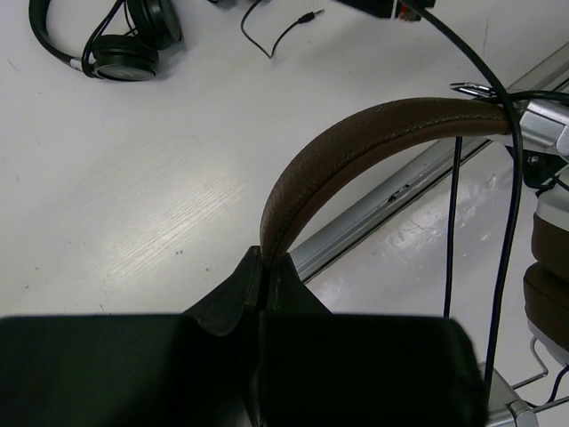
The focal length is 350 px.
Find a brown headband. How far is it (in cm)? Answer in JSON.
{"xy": [389, 128], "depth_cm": 10.5}
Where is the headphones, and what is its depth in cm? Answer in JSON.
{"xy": [125, 58], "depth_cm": 35.9}
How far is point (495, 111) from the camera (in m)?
0.11
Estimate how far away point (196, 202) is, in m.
0.43
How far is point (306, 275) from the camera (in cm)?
44.3
